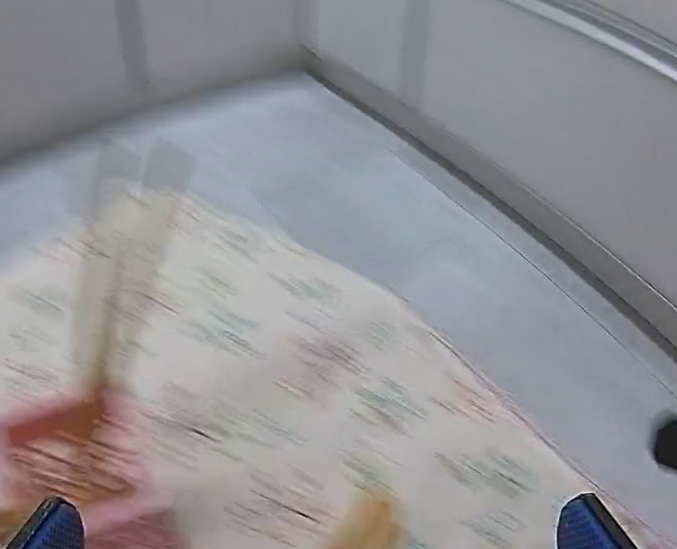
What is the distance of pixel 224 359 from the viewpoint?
392mm

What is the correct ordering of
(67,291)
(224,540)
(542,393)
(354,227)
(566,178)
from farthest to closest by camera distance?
(354,227) → (566,178) → (542,393) → (67,291) → (224,540)

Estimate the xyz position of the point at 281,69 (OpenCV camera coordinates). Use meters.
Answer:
(-0.132, -0.491, 1.334)

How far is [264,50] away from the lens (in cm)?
127.0

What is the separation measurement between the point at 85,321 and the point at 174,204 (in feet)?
0.495

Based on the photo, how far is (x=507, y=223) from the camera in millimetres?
988

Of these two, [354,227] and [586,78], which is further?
[354,227]

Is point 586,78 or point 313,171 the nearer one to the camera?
point 586,78

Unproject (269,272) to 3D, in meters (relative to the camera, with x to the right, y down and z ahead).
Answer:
(-0.055, -0.002, 0.466)

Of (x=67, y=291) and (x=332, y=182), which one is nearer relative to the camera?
(x=67, y=291)

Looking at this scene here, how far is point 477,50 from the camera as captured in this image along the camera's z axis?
2.905ft

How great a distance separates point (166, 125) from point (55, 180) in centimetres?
27.7

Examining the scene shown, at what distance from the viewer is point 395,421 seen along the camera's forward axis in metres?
0.371

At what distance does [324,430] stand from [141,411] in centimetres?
12.1

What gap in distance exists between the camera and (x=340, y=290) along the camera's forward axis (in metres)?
0.457

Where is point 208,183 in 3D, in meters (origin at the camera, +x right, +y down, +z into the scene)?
(-0.235, -0.169, 1.042)

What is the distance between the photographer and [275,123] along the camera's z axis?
121.5cm

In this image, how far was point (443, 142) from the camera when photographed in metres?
1.055

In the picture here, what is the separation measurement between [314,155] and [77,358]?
2.614 feet

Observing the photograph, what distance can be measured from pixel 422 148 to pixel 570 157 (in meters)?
0.393

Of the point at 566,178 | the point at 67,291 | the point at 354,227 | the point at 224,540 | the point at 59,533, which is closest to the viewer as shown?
the point at 59,533

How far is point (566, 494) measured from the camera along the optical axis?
1.063 ft

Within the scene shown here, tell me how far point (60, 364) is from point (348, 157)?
2.681 ft
